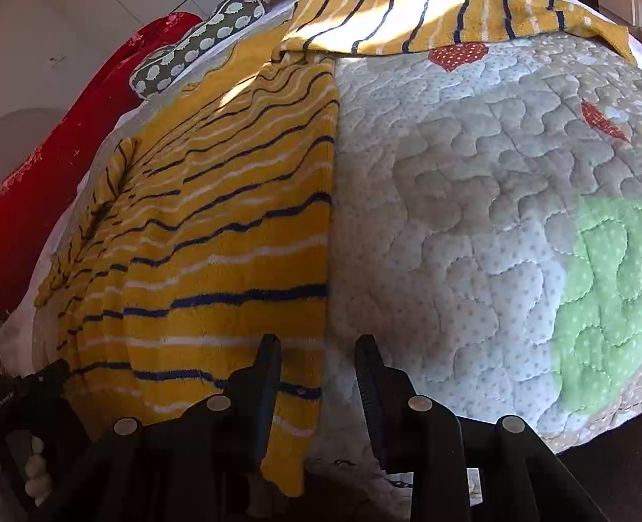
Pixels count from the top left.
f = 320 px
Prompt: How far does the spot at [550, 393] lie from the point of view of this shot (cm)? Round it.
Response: 9 cm

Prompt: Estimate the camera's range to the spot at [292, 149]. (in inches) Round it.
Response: 8 in

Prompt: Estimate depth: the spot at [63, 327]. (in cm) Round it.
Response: 27 cm

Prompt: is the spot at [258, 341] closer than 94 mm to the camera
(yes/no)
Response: no

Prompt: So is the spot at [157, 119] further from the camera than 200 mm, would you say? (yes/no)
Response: yes

